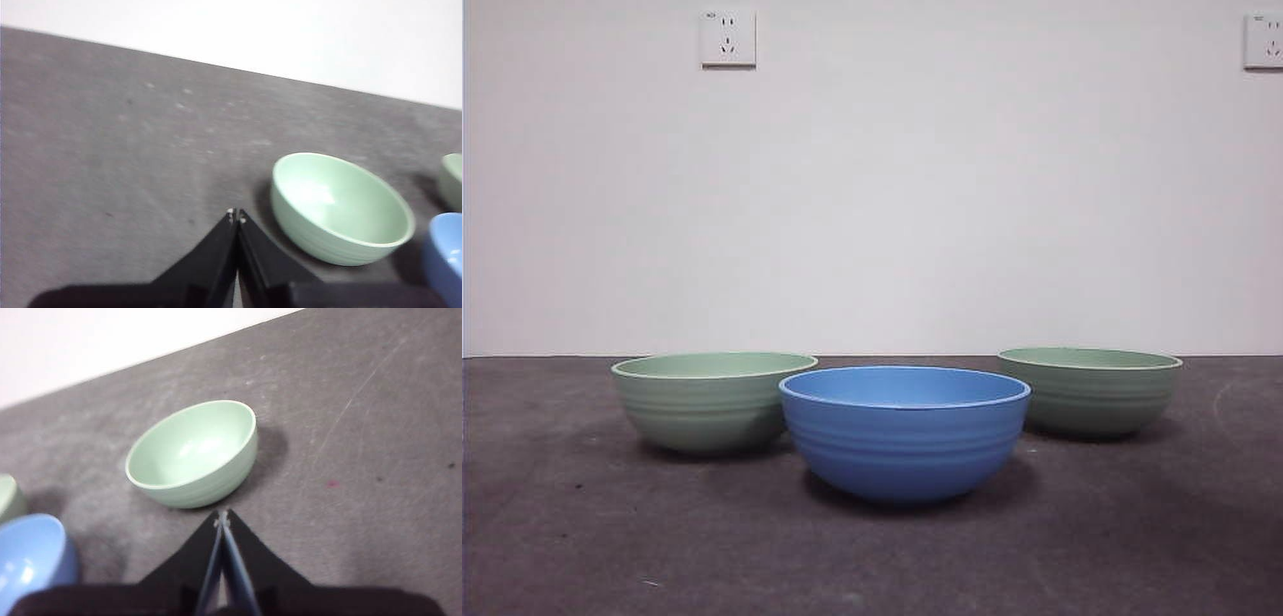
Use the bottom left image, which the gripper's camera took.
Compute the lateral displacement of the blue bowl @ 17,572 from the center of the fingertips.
Estimate: 7.8 in left.
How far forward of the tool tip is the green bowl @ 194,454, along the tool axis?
That'd be 9.7 in.
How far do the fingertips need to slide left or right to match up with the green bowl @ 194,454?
Estimate: 1.2 in left.
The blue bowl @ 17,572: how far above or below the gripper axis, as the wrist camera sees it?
That's 6.2 in down, gripper frame.
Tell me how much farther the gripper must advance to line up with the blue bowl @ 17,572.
The blue bowl @ 17,572: 6.1 in.
